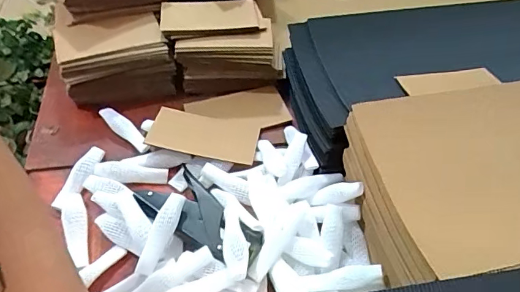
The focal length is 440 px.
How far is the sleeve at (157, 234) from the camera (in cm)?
48.0
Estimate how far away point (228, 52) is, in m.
0.635
